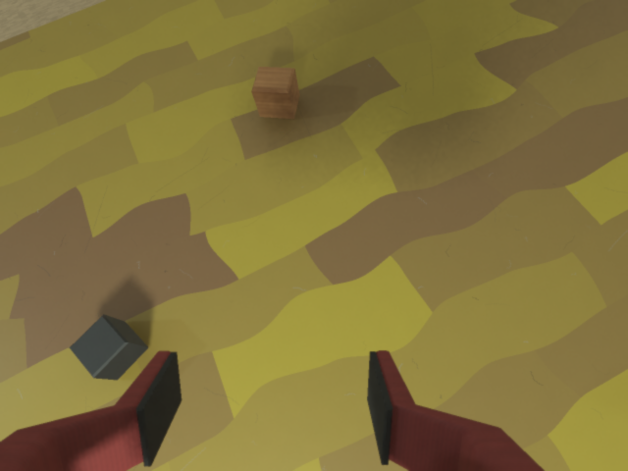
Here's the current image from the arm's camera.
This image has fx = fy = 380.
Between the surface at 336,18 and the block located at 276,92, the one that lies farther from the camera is the surface at 336,18.
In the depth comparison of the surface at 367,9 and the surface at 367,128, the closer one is the surface at 367,128.
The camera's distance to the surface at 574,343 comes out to 21 centimeters.
